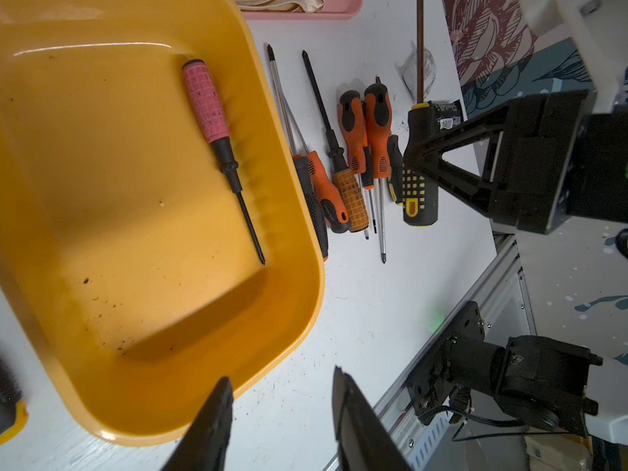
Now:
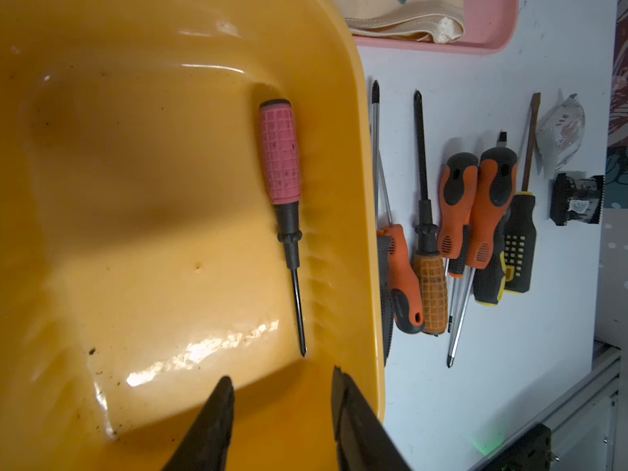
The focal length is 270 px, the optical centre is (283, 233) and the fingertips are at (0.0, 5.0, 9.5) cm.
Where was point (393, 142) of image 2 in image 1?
[294, 91]
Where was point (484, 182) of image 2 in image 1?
[369, 110]
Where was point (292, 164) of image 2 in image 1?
[216, 107]
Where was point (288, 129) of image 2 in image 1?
[207, 81]
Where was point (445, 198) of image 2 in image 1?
[344, 127]
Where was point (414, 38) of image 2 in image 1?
[289, 10]
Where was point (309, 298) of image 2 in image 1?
[257, 217]
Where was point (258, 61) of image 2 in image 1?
[171, 33]
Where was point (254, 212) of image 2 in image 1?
[197, 154]
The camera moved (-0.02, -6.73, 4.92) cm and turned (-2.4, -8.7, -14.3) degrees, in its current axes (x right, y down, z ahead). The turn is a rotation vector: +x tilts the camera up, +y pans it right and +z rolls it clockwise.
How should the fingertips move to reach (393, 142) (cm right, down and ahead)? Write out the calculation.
Match in image 1: (294, 91)
Lens distortion: small, but non-square pixels can throw off triangulation
Depth ≈ 21.1 cm
Right of the camera ≈ 8.6 cm
Down from the camera ≈ -6.7 cm
Offset = (right, down, depth) - fingertips = (8.6, -6.7, 21.1) - (0.0, 5.0, 9.5) = (8.6, -11.7, 11.6) cm
Between the fingers? no
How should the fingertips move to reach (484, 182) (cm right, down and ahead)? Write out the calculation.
Match in image 1: (369, 110)
Lens distortion: small, but non-square pixels can throw off triangulation
Depth ≈ 23.0 cm
Right of the camera ≈ 17.2 cm
Down from the camera ≈ -4.1 cm
Offset = (right, down, depth) - fingertips = (17.2, -4.1, 23.0) - (0.0, 5.0, 9.5) = (17.2, -9.1, 13.5) cm
Between the fingers? no
